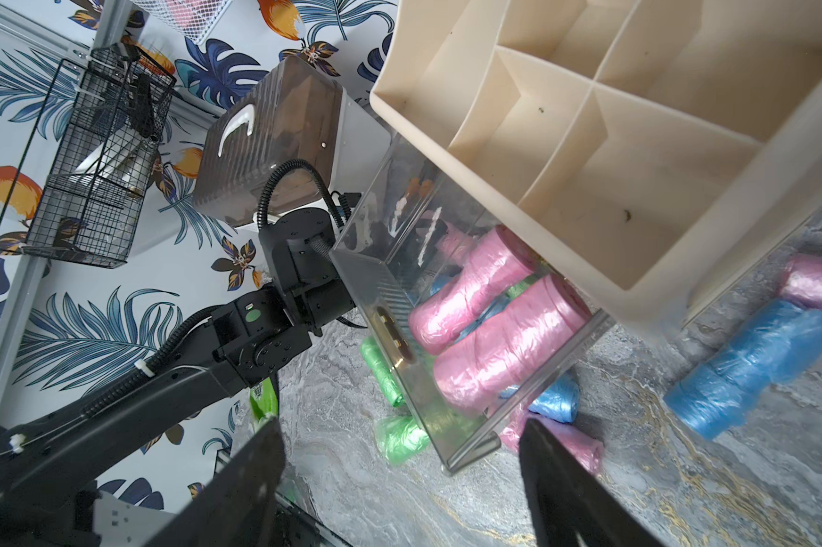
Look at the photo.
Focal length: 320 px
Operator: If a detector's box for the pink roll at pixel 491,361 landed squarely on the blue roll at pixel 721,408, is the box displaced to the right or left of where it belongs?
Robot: right
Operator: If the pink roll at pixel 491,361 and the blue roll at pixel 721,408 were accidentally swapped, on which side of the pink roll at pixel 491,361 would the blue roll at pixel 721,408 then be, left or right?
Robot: left
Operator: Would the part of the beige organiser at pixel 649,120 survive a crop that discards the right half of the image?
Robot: no
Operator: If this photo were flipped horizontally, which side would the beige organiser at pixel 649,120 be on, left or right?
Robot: left
